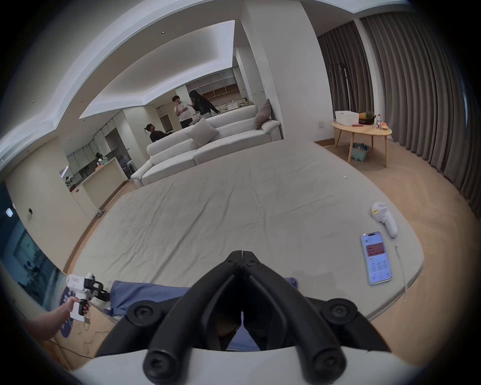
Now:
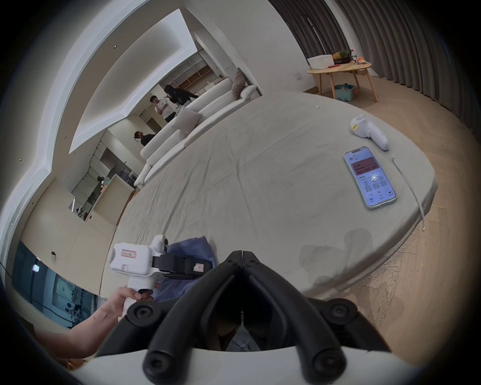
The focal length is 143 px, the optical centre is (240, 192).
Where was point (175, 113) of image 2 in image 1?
[192, 120]
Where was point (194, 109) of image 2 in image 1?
[213, 125]
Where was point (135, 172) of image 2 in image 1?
[134, 163]
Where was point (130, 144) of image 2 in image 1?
[138, 133]
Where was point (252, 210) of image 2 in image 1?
[278, 269]
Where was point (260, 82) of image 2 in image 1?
[285, 121]
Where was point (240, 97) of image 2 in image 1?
[260, 128]
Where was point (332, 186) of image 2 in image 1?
[348, 263]
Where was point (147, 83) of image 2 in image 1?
[175, 81]
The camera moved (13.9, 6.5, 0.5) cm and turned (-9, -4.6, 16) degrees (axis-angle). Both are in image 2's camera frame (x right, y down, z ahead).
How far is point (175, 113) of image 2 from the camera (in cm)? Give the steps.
In image 1: (192, 120)
Lens distortion: too large to triangulate
Depth ≈ 354.8 cm
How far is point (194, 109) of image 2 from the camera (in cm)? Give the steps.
In image 1: (213, 125)
Lens distortion: too large to triangulate
Depth ≈ 213.2 cm
